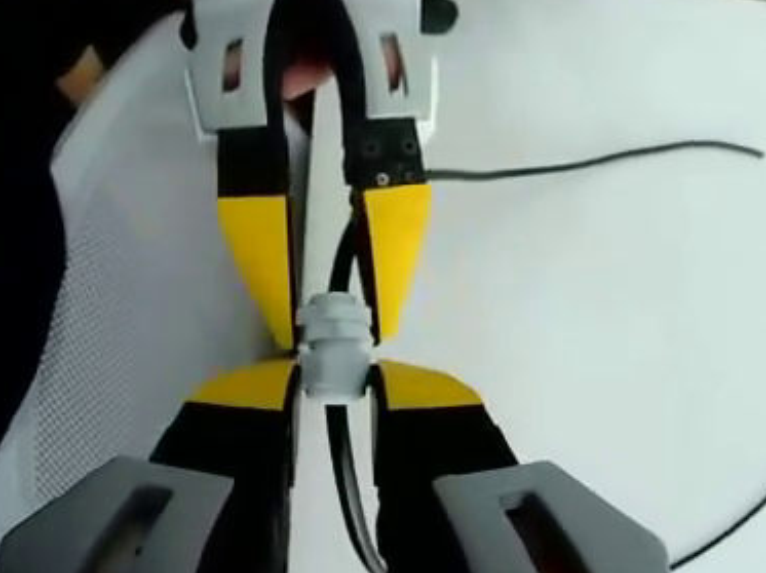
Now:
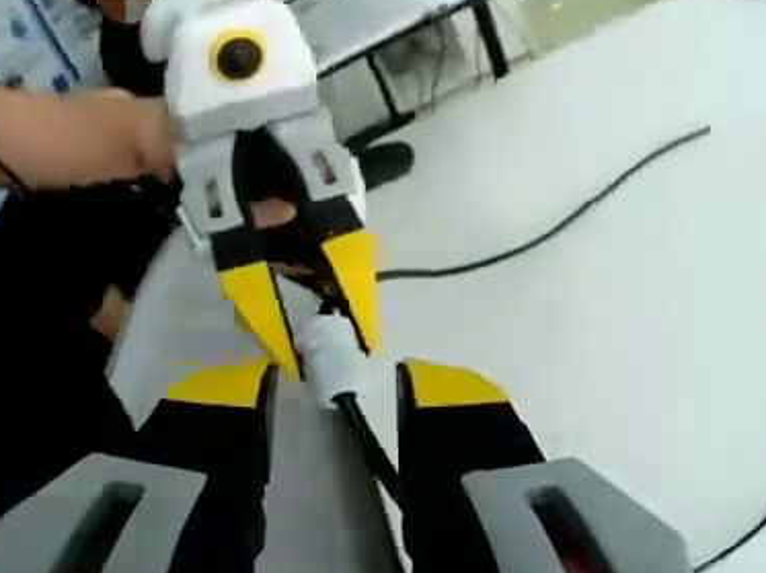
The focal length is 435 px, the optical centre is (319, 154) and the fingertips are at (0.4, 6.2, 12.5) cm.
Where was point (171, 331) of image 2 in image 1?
[135, 124]
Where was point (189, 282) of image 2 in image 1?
[171, 77]
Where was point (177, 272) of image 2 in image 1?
[162, 63]
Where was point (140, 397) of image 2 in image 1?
[83, 188]
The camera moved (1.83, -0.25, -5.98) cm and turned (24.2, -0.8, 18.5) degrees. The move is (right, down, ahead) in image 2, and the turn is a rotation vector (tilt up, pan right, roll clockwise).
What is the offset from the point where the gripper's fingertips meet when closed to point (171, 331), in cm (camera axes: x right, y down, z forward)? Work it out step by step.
Match in image 1: (135, 124)
Lens distortion: too large to triangulate
Estimated depth ≈ 31.2 cm
Right of the camera ≈ -11.8 cm
Down from the camera ≈ 14.1 cm
Offset = (right, down, depth) − fingertips = (-11.8, 14.1, 31.2) − (0.4, 6.2, 12.5) = (-12.2, 7.9, 18.7) cm
Would closing now pinch that exact spot? no
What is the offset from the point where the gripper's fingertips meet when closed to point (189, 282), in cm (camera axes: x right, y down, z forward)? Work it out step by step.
Match in image 1: (171, 77)
Lens distortion: too large to triangulate
Estimated depth ≈ 35.4 cm
Right of the camera ≈ -11.2 cm
Down from the camera ≈ 11.0 cm
Offset = (right, down, depth) − fingertips = (-11.2, 11.0, 35.4) − (0.4, 6.2, 12.5) = (-11.6, 4.8, 22.9) cm
Would closing now pinch that exact spot? no
